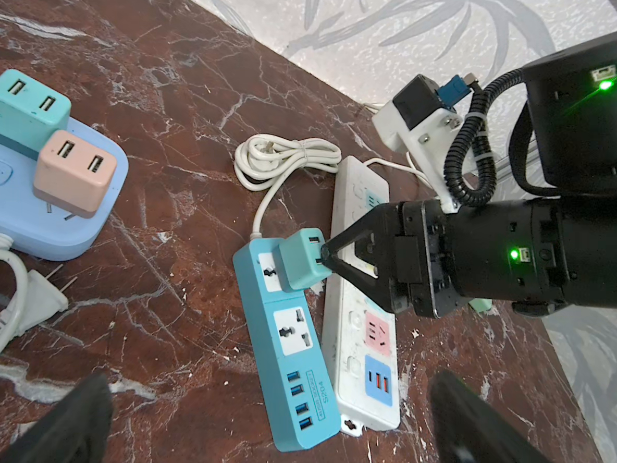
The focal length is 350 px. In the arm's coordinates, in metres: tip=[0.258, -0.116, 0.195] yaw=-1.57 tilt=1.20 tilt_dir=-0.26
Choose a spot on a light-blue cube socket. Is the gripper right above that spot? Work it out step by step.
Light-blue cube socket: at (27, 109)
Going straight down, the gripper lands at: (95, 447)
Error right in the image ≈ -0.102 m
Error up in the image ≈ 0.154 m
Image right, in the arm's axes = (cos(yaw), sin(yaw)) = (cos(-1.57), sin(-1.57)) = (0.001, -1.000)
Image up, in the arm's axes = (-sin(yaw), cos(yaw)) = (1.000, 0.001)
Move = error right × image right + error up × image up = -0.102 × (0.001, -1.000) + 0.154 × (1.000, 0.001) = (0.154, 0.102) m
Goal = tip + move = (0.258, -0.116) + (0.154, 0.102) = (0.412, -0.014) m
Distance to move = √(0.154² + 0.102²) = 0.185 m
Lined up (within 0.02 m)? 0.185 ≥ 0.02, so no
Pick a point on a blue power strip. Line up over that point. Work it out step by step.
Blue power strip: at (301, 406)
Going straight down, the gripper lands at: (95, 447)
Error right in the image ≈ 0.141 m
Error up in the image ≈ 0.028 m
Image right, in the arm's axes = (cos(yaw), sin(yaw)) = (cos(-1.57), sin(-1.57)) = (0.001, -1.000)
Image up, in the arm's axes = (-sin(yaw), cos(yaw)) = (1.000, 0.001)
Move = error right × image right + error up × image up = 0.141 × (0.001, -1.000) + 0.028 × (1.000, 0.001) = (0.028, -0.141) m
Goal = tip + move = (0.258, -0.116) + (0.028, -0.141) = (0.286, -0.257) m
Distance to move = √(0.028² + (-0.141)²) = 0.144 m
Already lined up (within 0.02 m)? 0.144 ≥ 0.02, so no
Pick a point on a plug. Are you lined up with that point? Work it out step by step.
Plug: at (76, 167)
Going straight down, the gripper lands at: (95, 447)
Error right in the image ≈ -0.065 m
Error up in the image ≈ 0.127 m
Image right, in the arm's axes = (cos(yaw), sin(yaw)) = (cos(-1.57), sin(-1.57)) = (0.001, -1.000)
Image up, in the arm's axes = (-sin(yaw), cos(yaw)) = (1.000, 0.001)
Move = error right × image right + error up × image up = -0.065 × (0.001, -1.000) + 0.127 × (1.000, 0.001) = (0.127, 0.065) m
Goal = tip + move = (0.258, -0.116) + (0.127, 0.065) = (0.385, -0.051) m
Distance to move = √(0.127² + 0.065²) = 0.143 m
Lined up (within 0.02 m)? 0.143 ≥ 0.02, so no
